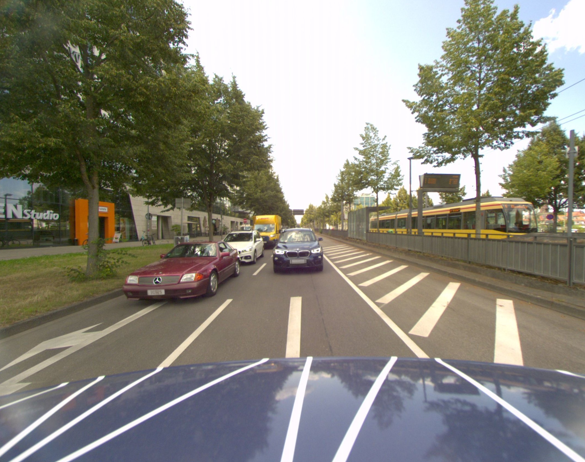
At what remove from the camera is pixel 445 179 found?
33.8 ft

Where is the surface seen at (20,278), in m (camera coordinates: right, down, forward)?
(-8.65, 1.54, 8.66)

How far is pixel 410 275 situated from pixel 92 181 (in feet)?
33.6

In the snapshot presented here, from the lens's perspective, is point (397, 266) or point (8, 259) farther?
point (8, 259)

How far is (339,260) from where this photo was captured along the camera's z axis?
500 inches

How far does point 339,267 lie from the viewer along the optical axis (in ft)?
34.1

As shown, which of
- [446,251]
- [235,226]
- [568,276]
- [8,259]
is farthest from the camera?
[235,226]

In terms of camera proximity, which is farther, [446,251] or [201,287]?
[446,251]

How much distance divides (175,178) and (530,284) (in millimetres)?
11914

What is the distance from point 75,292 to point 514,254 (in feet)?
36.0

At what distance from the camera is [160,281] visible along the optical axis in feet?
17.7

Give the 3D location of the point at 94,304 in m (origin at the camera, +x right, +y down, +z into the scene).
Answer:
(-4.46, 1.67, 6.02)

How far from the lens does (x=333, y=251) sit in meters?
17.2

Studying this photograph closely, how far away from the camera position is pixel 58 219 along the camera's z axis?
2114 cm

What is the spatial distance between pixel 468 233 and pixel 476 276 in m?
12.1

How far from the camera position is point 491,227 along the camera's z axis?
14.7m

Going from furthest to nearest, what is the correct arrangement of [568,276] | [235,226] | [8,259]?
[235,226], [8,259], [568,276]

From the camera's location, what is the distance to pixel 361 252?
642 inches

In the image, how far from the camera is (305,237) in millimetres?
10932

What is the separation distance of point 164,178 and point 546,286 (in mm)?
12351

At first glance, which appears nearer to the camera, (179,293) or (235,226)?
(179,293)

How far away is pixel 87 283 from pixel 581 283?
1147 centimetres

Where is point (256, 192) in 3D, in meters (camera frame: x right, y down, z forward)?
(-4.73, -5.27, 34.54)
